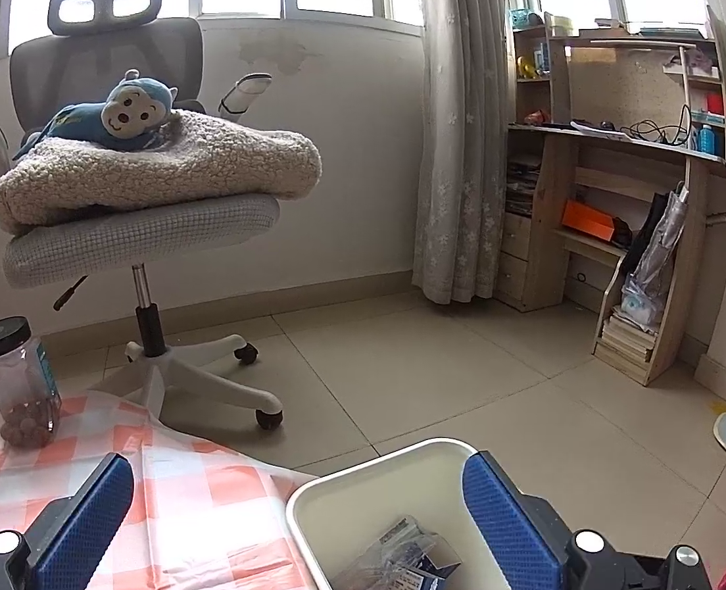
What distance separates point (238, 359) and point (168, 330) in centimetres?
35.0

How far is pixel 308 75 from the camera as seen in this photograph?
1.271 m

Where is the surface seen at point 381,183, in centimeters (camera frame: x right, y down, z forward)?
(7.7, -42.9, 151.9)

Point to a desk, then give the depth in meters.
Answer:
[623, 192], 1.286 meters

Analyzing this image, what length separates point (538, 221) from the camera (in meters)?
1.434

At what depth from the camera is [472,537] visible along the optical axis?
0.420 meters

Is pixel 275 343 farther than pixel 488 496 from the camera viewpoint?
Yes

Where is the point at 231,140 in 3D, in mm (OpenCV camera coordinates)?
(-198, -251, 588)

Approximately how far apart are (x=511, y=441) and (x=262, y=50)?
1.372 m

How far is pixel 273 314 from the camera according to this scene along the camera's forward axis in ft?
4.775

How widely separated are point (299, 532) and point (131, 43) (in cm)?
115.3

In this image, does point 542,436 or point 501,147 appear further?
point 501,147

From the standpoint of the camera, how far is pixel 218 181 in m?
0.577

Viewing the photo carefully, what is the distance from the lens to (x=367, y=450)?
2.653 feet

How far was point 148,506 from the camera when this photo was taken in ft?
1.055

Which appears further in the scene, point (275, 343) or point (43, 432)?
point (275, 343)

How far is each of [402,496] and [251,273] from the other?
110.2cm

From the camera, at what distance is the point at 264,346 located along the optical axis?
3.992 feet

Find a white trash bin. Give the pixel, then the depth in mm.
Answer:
(310, 511), 372 mm
